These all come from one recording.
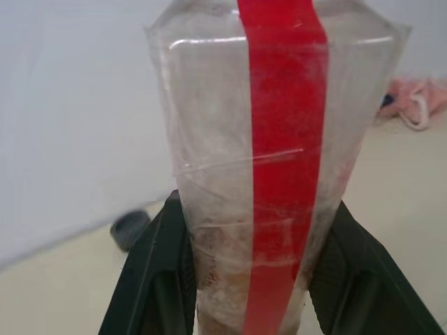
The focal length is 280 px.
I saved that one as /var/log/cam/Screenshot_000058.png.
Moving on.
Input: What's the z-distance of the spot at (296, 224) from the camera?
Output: 6.1 centimeters.
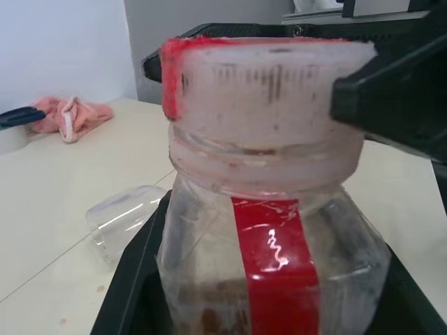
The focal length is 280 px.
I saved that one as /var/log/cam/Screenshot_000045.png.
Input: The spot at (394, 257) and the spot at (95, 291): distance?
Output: 27.4 centimeters.
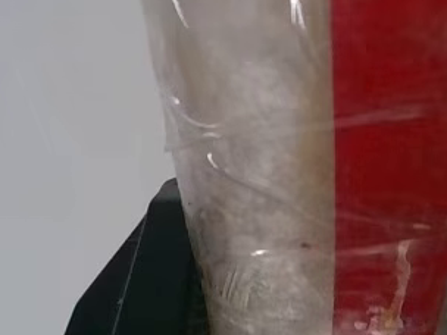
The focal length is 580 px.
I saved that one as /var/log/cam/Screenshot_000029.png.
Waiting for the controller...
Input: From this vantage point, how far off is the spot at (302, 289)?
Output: 6.6 centimeters.
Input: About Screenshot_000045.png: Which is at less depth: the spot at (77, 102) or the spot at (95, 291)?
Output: The spot at (95, 291).
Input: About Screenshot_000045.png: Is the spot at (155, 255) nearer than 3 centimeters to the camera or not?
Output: Nope.
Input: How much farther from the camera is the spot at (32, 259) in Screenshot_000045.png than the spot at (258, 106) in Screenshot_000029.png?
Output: 23.1 centimeters.
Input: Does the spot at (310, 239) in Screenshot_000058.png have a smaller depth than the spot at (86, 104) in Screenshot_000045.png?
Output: Yep.
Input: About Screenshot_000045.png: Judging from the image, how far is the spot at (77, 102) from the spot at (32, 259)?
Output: 41.0 centimeters.
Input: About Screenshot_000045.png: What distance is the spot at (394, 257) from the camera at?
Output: 6.6 centimeters.
